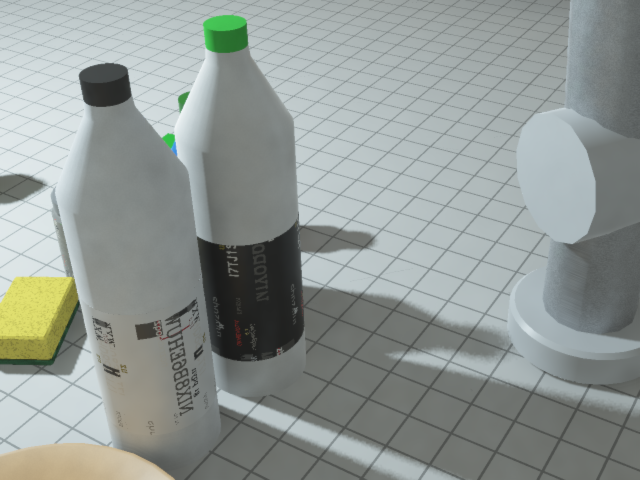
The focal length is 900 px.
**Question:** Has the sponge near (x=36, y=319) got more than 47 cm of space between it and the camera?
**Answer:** Yes.

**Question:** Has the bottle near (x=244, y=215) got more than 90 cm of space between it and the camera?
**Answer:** No.

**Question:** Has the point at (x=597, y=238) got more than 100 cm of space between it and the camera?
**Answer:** No.

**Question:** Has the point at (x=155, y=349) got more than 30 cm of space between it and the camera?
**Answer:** Yes.

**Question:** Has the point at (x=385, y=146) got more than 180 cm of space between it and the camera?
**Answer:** No.

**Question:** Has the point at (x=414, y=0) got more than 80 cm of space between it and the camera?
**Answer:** Yes.

